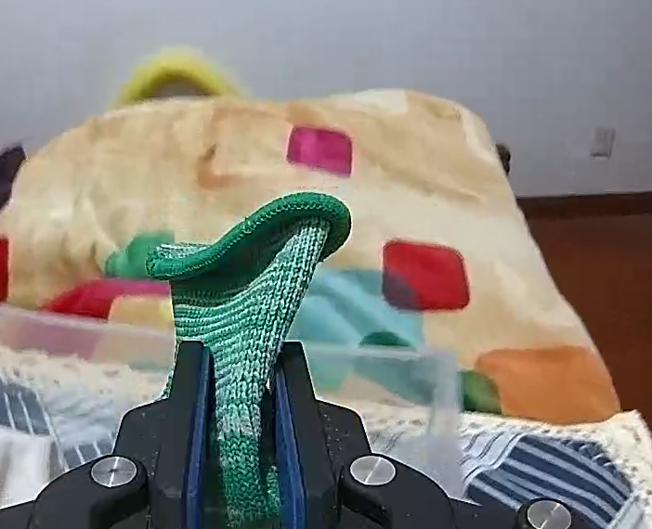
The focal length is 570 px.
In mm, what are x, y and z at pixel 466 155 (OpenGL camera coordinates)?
(195, 145, -760)

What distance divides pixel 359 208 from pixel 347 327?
0.651 feet

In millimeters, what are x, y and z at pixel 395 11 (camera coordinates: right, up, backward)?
(197, 649, -1390)

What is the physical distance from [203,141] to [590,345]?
0.534 metres

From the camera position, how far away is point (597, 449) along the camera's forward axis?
28.0cm

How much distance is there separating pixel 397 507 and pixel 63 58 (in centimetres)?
161.4

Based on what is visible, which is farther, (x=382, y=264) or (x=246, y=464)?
(x=382, y=264)

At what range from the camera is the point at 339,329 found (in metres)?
0.473

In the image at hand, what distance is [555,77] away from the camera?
1.506 m

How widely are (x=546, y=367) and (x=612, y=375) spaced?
87.8cm

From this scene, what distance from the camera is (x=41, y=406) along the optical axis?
30.5 centimetres

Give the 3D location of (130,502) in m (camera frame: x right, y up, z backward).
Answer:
(-0.025, -0.033, -0.070)

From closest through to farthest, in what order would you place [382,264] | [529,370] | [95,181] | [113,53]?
[529,370] → [382,264] → [95,181] → [113,53]

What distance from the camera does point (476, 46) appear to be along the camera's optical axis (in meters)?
1.452

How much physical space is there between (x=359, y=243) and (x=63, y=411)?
36.0 cm

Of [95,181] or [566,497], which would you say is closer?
[566,497]

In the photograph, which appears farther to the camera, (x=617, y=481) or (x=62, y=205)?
(x=62, y=205)

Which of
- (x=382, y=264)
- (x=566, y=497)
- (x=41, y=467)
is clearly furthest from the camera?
(x=382, y=264)

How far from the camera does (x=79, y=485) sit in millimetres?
70

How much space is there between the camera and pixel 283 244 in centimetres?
11.6

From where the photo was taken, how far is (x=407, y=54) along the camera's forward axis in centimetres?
145.5

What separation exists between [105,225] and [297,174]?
239mm

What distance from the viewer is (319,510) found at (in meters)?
0.073
